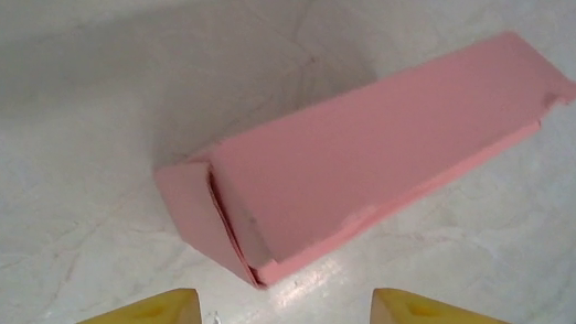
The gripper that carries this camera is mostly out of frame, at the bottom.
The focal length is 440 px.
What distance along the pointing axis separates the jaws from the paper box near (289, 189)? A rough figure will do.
4 cm

